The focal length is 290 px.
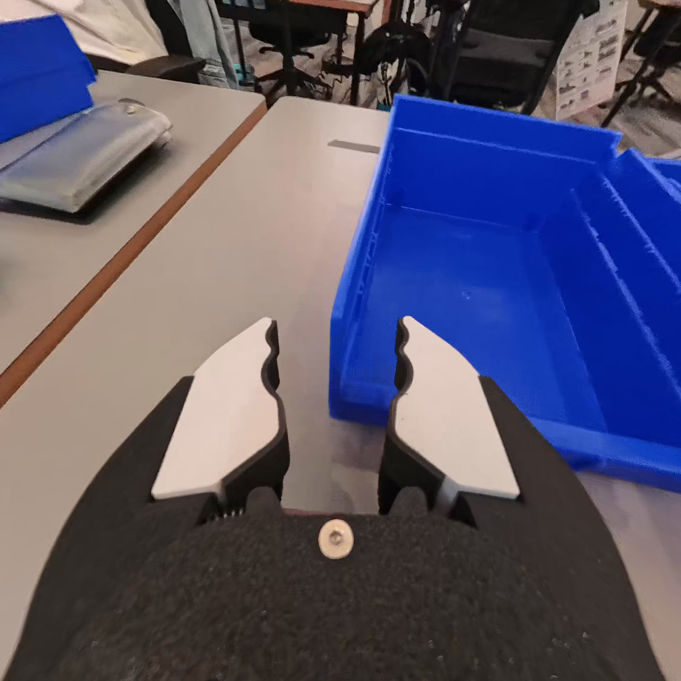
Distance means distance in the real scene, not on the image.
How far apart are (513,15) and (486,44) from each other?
0.119 m

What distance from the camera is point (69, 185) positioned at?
287mm

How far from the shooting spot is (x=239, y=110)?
498mm

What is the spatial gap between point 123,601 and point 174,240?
30.9 centimetres

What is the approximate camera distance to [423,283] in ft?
0.905

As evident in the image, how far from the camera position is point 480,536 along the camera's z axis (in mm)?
49

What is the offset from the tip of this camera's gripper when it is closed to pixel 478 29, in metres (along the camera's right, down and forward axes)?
(0.602, -1.342, 1.099)

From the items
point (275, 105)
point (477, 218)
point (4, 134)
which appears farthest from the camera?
point (275, 105)

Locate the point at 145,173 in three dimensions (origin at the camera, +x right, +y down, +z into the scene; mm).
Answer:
(-245, -209, 359)

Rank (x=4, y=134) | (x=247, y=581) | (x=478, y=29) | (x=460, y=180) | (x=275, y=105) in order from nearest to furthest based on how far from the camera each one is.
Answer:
(x=247, y=581) → (x=460, y=180) → (x=4, y=134) → (x=275, y=105) → (x=478, y=29)

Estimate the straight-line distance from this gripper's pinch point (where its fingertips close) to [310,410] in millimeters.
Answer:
81

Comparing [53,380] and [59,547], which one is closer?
[59,547]

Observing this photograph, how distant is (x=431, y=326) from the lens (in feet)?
0.806

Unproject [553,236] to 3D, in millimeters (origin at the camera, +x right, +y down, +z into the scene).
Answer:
(230, -112, 309)

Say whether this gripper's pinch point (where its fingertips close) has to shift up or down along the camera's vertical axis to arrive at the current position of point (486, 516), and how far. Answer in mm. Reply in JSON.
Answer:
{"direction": "down", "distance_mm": 44}

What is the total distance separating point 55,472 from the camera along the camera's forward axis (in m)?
0.164

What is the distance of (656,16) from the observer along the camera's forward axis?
286.5 centimetres

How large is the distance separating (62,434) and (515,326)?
1.123 feet

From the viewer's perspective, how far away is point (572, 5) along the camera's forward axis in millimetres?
1166

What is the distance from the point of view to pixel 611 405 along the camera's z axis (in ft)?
0.671

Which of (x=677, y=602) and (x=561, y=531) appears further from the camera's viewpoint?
(x=677, y=602)

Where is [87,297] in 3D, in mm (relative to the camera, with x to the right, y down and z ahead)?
(-218, -37, 247)

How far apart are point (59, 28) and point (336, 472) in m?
0.668

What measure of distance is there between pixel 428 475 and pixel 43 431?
9.17 inches

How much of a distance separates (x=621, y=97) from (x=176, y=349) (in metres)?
2.169

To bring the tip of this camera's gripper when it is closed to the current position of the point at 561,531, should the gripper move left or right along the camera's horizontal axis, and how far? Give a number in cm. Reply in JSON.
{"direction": "right", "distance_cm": 4.3}

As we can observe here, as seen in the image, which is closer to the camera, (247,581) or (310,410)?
(247,581)
